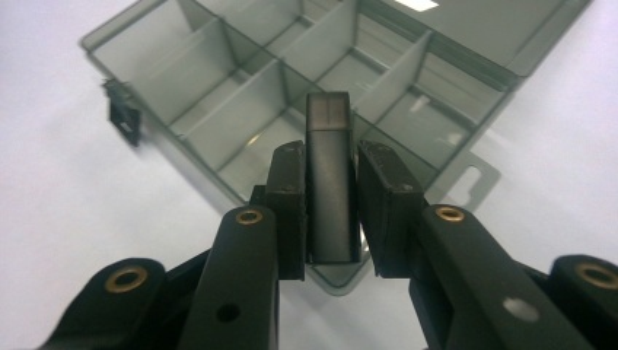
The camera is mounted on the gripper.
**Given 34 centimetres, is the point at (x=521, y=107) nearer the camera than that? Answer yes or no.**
Yes

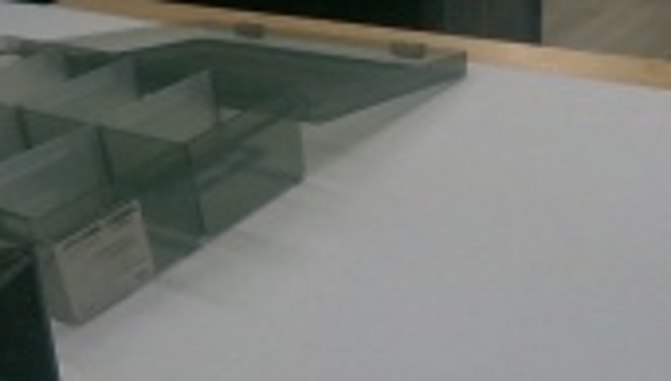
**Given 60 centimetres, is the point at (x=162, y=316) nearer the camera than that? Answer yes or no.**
Yes

